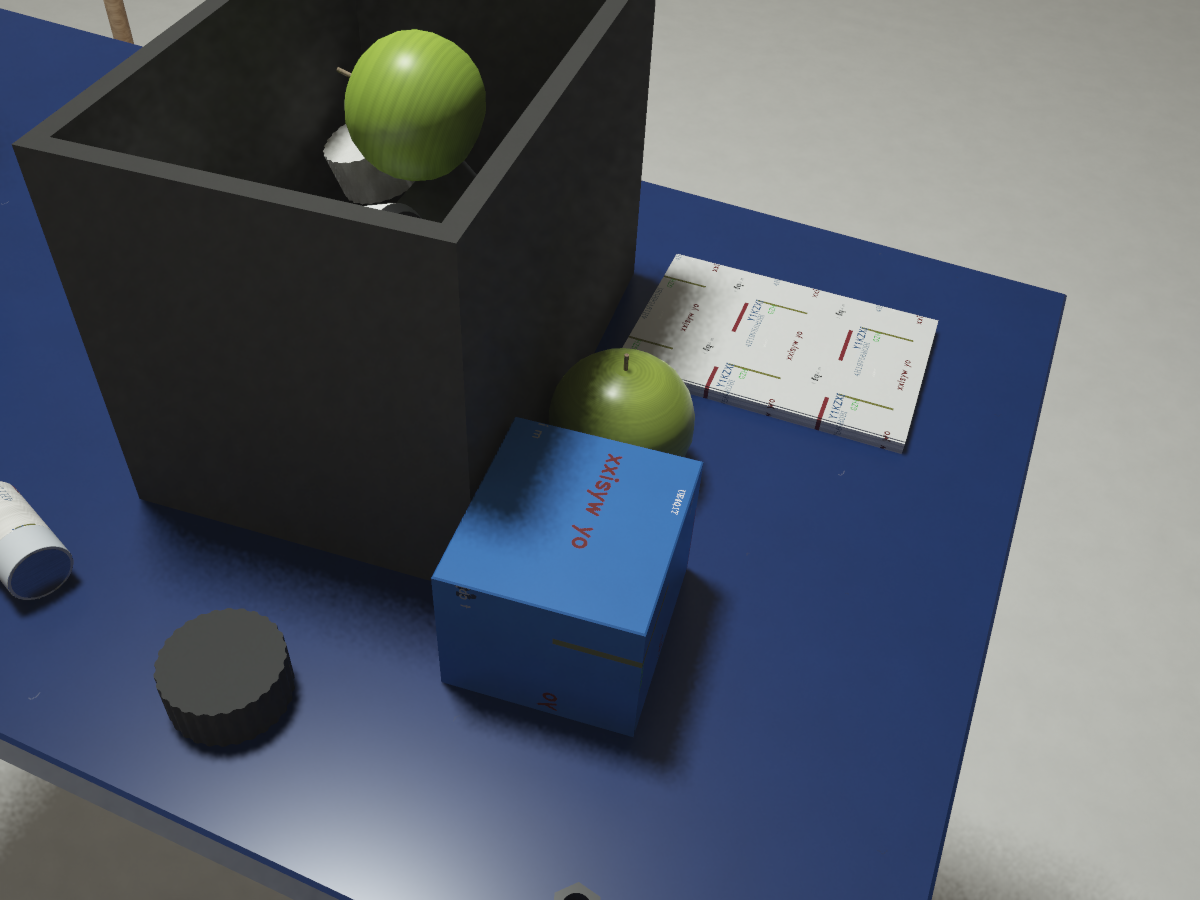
farther item, the cap at <225, 676> vs the book	the book
the cap at <225, 676> - width	2.3 inches
depth reading for the box at <566, 574>	19.7 inches
distance between the cap at <225, 676> and the box at <566, 574>	6.5 inches
